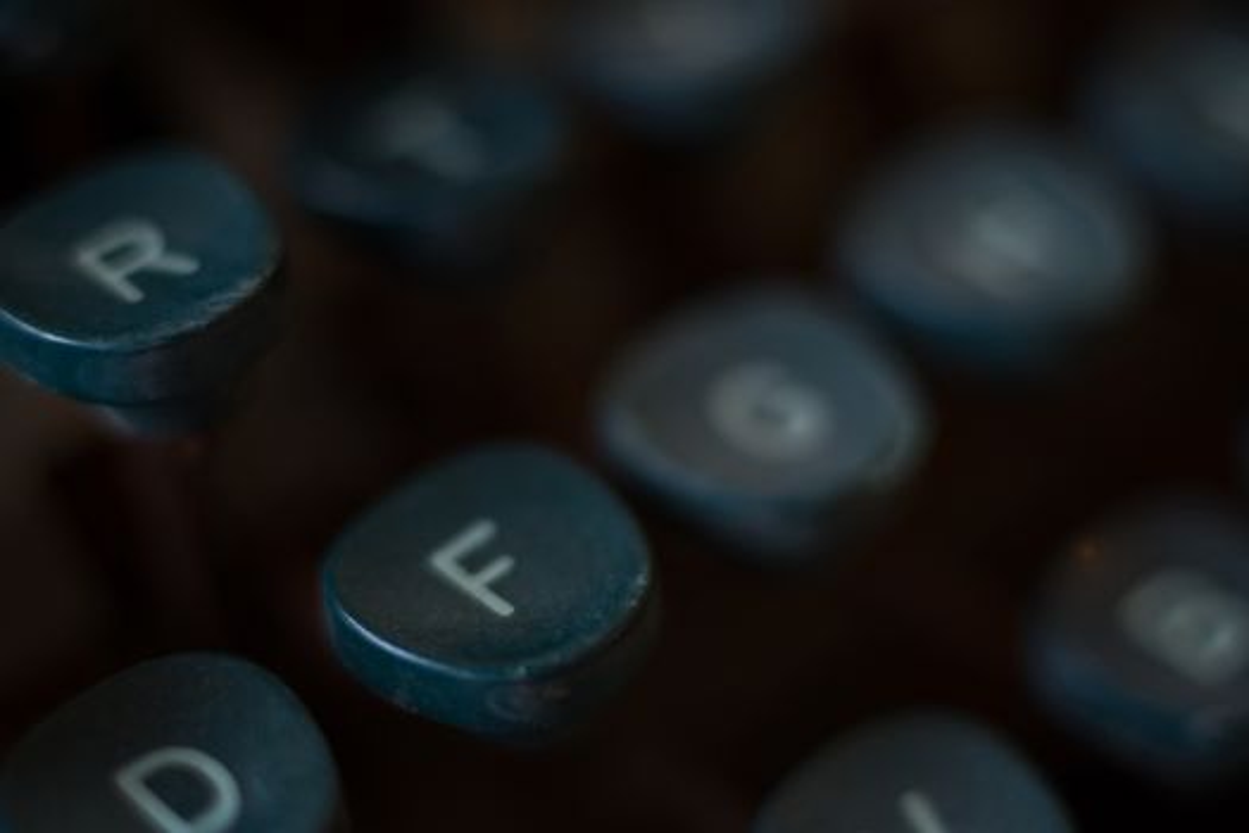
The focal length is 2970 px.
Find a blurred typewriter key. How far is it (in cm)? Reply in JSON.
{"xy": [493, 593], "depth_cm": 12.6}
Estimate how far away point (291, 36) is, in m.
0.17
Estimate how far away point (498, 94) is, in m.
0.15
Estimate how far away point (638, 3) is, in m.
0.17
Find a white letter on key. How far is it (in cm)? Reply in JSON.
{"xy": [127, 258], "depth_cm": 12.9}
